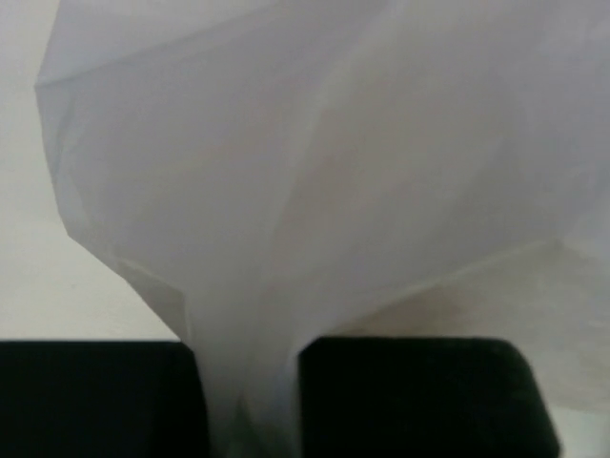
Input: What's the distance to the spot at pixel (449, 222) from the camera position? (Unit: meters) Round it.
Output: Roughly 0.21 m.
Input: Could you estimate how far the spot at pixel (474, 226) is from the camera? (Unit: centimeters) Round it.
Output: Roughly 21 cm.
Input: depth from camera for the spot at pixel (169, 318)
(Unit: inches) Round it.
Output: Roughly 8 in.
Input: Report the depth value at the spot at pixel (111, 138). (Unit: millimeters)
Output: Roughly 189 mm.
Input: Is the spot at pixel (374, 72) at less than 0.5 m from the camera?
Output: Yes.
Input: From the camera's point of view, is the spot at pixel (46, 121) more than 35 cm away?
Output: No.
